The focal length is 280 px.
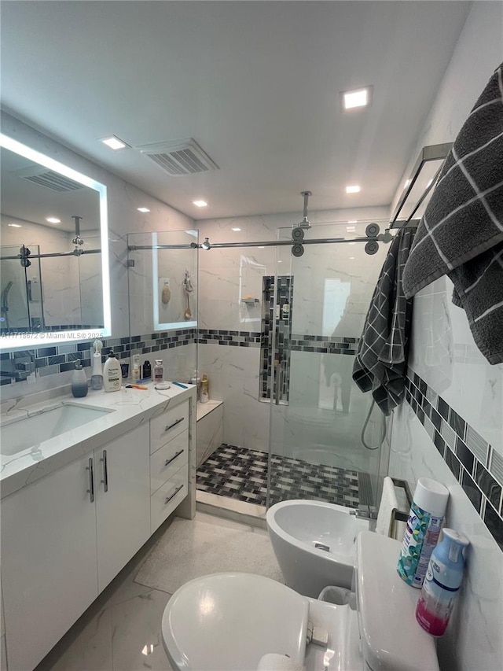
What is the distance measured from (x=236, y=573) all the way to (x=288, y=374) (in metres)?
1.45

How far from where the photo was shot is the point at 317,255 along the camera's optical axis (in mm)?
2135

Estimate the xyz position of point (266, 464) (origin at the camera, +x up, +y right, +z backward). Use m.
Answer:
(-1.24, 0.15, -2.69)

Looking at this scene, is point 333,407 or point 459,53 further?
point 333,407

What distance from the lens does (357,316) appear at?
2.14 m

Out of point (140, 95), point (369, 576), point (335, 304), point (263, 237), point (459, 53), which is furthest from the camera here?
point (263, 237)

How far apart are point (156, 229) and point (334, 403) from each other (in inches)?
81.6

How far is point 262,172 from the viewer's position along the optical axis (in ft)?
6.06

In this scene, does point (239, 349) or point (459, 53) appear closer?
point (459, 53)

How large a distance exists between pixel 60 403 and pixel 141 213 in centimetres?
150

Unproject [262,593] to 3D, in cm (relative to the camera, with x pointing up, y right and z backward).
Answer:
(-86, 4, -93)

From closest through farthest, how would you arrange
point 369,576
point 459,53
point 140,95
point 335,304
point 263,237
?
point 369,576, point 459,53, point 140,95, point 335,304, point 263,237

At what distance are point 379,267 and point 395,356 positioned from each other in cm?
102

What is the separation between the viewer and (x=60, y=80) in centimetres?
111

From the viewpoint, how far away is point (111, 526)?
1.29 metres

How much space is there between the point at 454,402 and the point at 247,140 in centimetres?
154

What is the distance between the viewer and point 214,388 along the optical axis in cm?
308

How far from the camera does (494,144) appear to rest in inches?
14.2

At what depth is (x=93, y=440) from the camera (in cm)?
116

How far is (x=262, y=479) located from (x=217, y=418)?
75 centimetres

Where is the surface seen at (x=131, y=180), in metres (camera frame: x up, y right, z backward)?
(1.10, -0.85, -2.00)

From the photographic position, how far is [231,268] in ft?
9.45

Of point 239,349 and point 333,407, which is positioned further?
point 239,349
